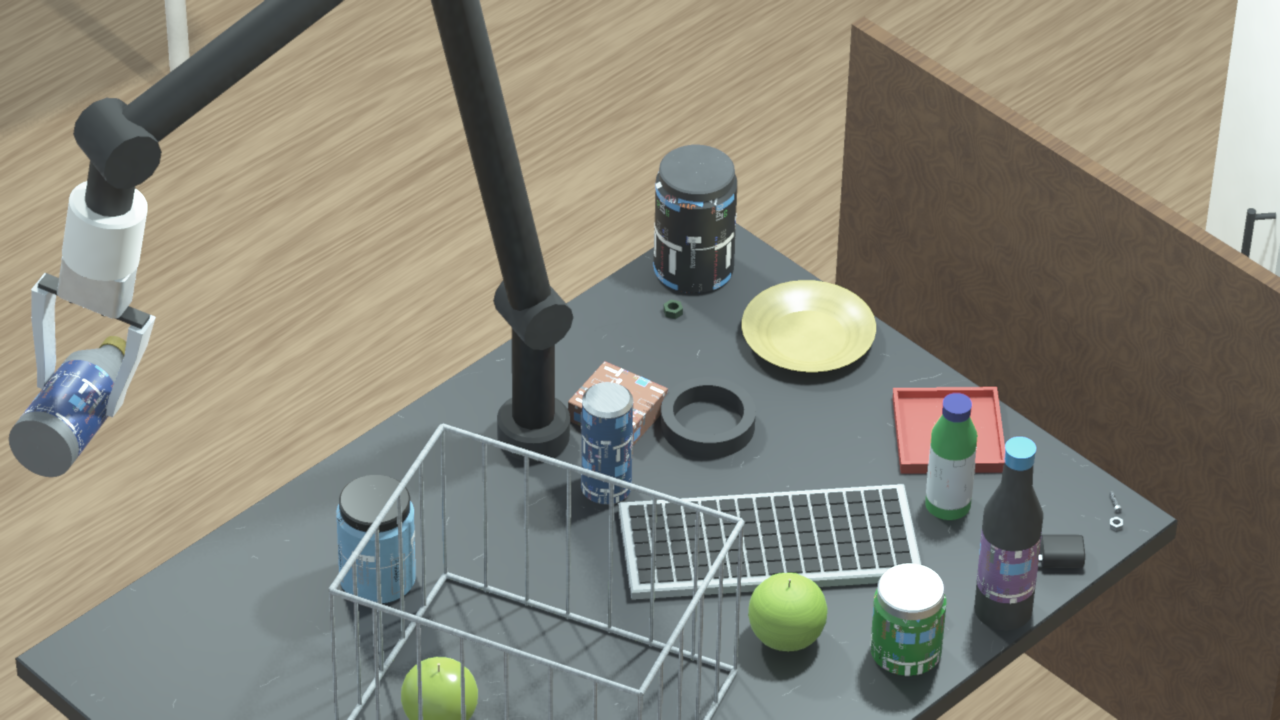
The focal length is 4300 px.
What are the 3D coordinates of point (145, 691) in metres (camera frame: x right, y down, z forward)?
(-0.494, 0.331, 4.295)

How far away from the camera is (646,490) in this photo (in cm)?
420.3

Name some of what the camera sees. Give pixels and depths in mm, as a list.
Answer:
- jar (908, 620): 4270 mm
- nut (673, 313): 4700 mm

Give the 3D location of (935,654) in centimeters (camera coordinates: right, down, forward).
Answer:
(29.7, 29.6, 431.6)

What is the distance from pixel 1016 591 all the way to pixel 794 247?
4.898 ft

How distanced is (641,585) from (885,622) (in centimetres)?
26.9

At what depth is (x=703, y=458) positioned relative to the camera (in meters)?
4.549

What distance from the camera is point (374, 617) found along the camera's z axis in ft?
13.442

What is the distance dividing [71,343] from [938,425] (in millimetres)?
1586

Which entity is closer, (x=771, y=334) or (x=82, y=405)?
(x=82, y=405)

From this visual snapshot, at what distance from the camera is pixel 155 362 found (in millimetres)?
5585

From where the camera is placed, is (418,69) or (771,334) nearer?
(771,334)

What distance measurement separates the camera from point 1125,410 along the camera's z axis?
4850 millimetres

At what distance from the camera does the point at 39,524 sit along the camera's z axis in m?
5.367

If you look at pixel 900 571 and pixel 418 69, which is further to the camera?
pixel 418 69

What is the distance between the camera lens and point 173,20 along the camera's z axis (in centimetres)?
586.2

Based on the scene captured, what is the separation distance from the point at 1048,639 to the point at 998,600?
851mm

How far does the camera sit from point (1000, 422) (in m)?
4.575
